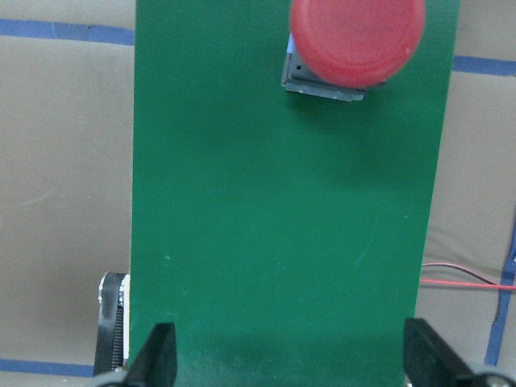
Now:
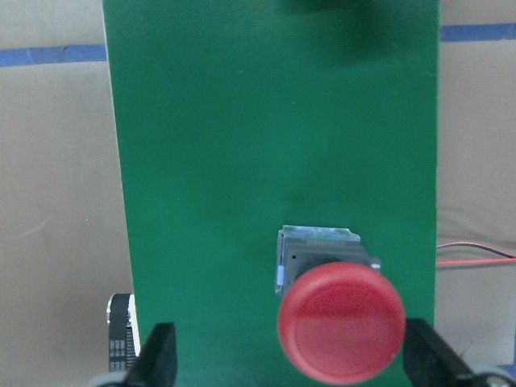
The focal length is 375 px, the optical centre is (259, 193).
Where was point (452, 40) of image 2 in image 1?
[462, 70]
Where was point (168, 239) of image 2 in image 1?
[170, 226]
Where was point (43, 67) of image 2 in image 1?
[65, 42]
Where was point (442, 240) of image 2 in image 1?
[428, 259]
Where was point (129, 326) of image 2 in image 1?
[120, 305]
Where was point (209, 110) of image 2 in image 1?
[226, 108]
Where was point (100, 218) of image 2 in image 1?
[102, 197]
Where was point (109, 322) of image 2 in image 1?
[100, 298]
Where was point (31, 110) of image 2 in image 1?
[47, 83]
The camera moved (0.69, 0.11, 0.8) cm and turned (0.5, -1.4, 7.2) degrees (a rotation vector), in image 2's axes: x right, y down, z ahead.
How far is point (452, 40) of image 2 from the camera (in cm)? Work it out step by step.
Match in image 1: (462, 70)
Lens distortion: small
With the camera's turn undone = (462, 70) rotated by (-0.5, 1.4, -7.2) degrees = (456, 47)
Disparity in y = 47 - 40 = 7 px, too small to triangulate
Estimated depth ≈ 23.7 cm
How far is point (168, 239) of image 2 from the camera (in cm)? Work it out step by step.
Match in image 1: (170, 226)
Lens distortion: small
With the camera's turn undone = (170, 226) rotated by (-0.5, 1.4, -7.2) degrees = (185, 239)
Disparity in x = 185 - 168 = 17 px
Pixels from centre = 185 - 259 = -74 px
Depth = (focal length * move right - pixels from centre * move ahead) / disparity = (375 * 0.69 - (-74) * 0.8) / 17 = (258.75 - (-59.2)) / 17 = 317.95 / 17 = 18.7 cm
